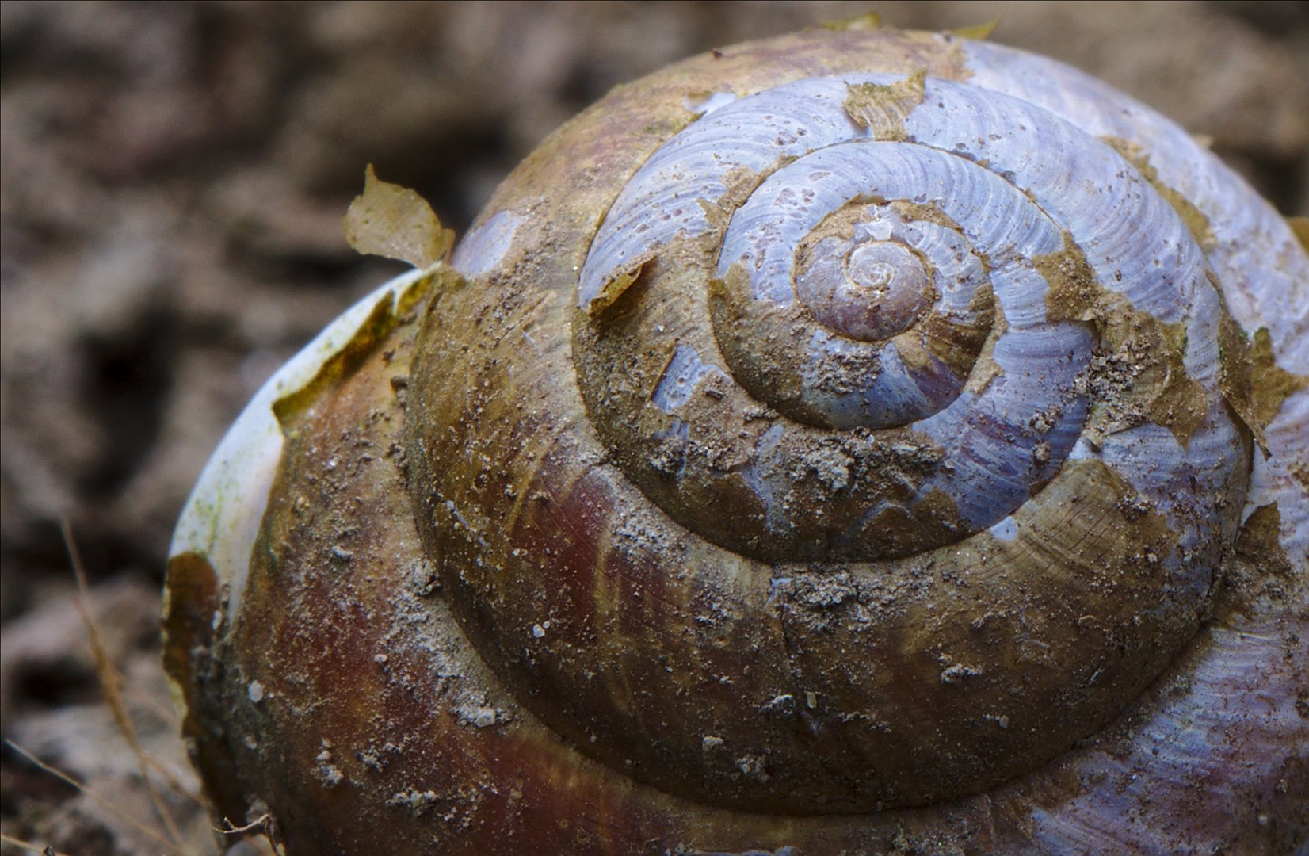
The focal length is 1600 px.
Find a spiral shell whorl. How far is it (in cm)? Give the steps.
Pixel: (833, 444)
Opposite edges: (421, 510), (1219, 379)
Apparent size = sqrt((1219 - 421)^2 + (510 - 379)^2) = 809 px
True size ≈ 2.2 cm
Distance = focal length * true size / apparent size = 1600 * 2.2 / 809 = 4.4 cm
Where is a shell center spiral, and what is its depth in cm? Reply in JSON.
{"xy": [863, 285], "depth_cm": 4.2}
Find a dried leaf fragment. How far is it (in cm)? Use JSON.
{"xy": [395, 224], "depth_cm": 5.1}
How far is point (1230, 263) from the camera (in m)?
0.05
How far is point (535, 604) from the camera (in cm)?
4.5
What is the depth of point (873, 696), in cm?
4.4
